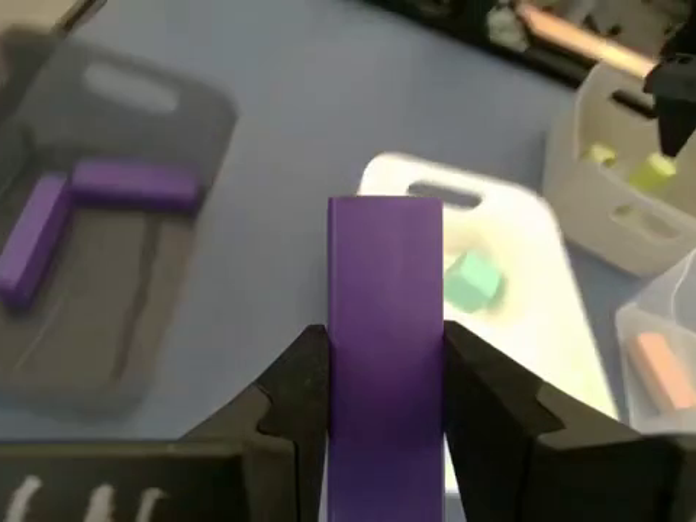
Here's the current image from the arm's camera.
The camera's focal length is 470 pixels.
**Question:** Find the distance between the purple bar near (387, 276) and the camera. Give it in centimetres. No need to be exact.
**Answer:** 9 cm

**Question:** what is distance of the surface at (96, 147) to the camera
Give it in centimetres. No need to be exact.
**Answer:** 31 cm

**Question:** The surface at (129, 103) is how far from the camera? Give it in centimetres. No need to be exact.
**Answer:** 29 cm

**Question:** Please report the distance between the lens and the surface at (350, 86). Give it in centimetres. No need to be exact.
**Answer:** 45 cm

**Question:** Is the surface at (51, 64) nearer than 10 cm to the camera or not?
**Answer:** no

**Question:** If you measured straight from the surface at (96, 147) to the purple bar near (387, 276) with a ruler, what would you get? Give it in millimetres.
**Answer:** 293 mm

